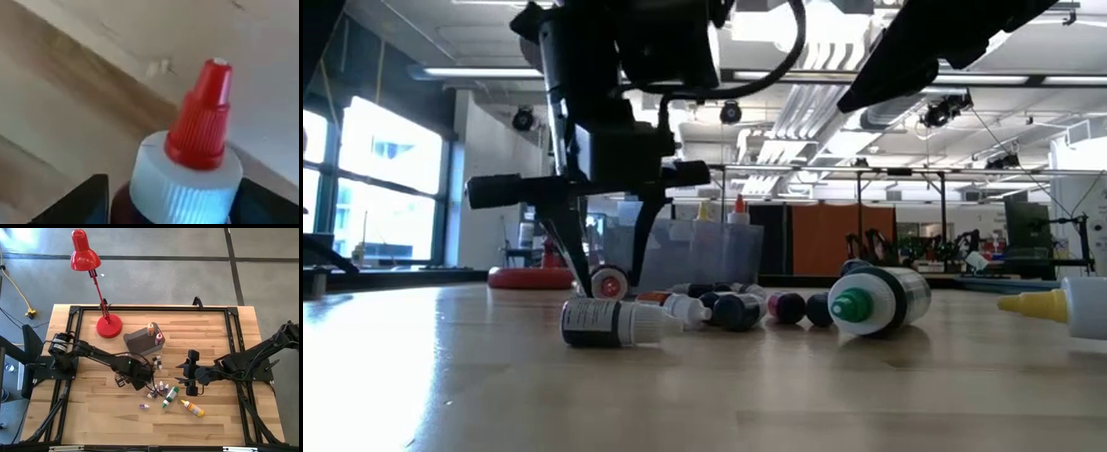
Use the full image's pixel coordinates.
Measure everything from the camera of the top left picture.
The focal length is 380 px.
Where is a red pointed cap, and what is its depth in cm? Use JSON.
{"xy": [203, 117], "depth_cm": 8.7}
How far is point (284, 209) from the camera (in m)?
0.08
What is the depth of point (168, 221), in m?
0.09
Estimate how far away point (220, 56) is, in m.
0.10
